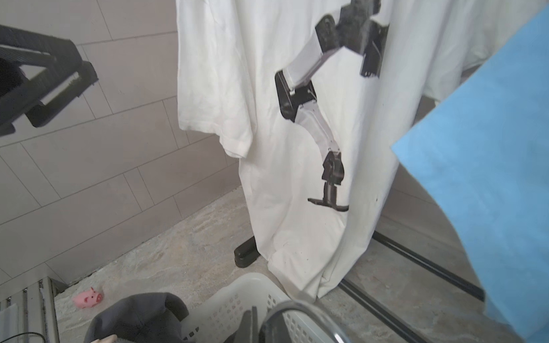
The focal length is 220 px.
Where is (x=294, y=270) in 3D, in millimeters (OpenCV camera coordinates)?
(40, 189, 442)

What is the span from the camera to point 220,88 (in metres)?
0.38

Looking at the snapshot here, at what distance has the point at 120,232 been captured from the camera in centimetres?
60.3

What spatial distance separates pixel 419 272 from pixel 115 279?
2.256 feet

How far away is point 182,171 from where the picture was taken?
68.6 cm

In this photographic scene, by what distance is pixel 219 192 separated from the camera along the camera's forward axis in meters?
0.80

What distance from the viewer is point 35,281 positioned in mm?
494

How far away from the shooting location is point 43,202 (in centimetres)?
47.2

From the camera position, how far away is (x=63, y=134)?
47.3 cm

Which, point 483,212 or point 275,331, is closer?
point 275,331

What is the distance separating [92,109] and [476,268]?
0.67 metres

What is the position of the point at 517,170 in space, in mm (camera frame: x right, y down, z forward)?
(133, 0, 130)

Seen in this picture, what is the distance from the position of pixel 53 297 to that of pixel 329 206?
657 millimetres

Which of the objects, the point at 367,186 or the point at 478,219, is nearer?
the point at 478,219

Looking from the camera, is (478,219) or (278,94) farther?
(278,94)

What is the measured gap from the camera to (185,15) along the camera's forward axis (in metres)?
0.34

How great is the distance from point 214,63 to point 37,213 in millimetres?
515

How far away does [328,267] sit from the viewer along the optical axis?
442 mm

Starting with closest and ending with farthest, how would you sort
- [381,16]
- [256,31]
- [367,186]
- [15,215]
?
1. [381,16]
2. [256,31]
3. [367,186]
4. [15,215]

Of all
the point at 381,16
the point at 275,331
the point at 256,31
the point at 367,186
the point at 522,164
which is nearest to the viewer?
the point at 275,331

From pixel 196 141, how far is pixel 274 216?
36.8cm

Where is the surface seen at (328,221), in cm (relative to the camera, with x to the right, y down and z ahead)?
(10.1, 9.1, 42.2)

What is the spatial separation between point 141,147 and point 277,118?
407 mm
